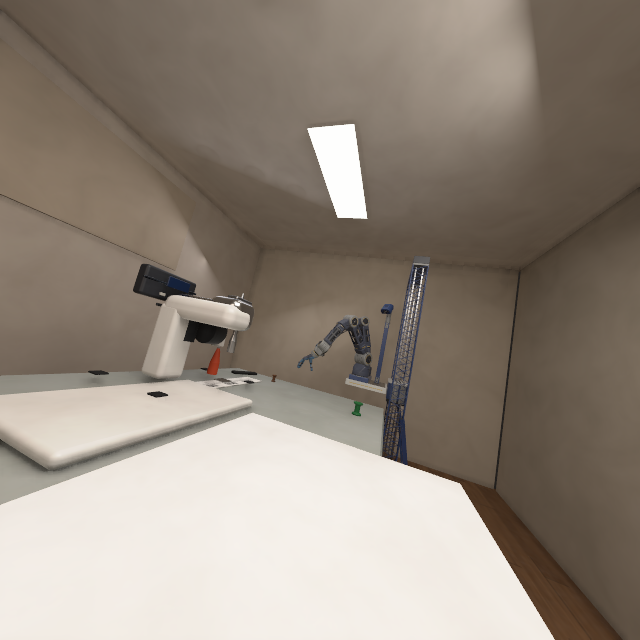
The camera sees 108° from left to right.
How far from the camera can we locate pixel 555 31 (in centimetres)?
92.1

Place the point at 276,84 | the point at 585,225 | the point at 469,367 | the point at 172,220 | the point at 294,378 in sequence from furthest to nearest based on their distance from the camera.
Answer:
the point at 294,378 > the point at 469,367 > the point at 172,220 > the point at 585,225 > the point at 276,84

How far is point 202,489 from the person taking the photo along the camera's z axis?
46.0 centimetres

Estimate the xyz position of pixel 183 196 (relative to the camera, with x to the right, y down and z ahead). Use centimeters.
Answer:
(-142.6, -129.0, 240.8)

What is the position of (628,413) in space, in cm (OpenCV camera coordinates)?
(172.6, 52.3, 128.9)

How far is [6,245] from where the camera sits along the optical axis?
141.2 cm

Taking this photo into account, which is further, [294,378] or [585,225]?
[294,378]

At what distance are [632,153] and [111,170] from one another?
3436mm

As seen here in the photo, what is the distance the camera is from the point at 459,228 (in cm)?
225.3

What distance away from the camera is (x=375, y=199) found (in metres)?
2.106

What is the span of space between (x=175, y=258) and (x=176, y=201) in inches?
22.34

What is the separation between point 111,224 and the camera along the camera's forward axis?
73.66 inches

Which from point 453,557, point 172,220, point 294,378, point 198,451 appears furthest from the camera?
point 294,378

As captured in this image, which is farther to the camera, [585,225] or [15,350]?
[585,225]

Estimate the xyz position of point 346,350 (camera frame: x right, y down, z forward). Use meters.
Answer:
(0.366, 0.421, 3.181)

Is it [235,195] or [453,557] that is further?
[235,195]

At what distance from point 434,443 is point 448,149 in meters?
2.871

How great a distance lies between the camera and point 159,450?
1.833 feet

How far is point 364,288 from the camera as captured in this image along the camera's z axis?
3267mm

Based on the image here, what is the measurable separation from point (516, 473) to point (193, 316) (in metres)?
3.041

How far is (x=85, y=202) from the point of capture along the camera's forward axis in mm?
1702

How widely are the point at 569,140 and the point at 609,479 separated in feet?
6.378

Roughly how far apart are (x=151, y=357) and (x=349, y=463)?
1000 mm
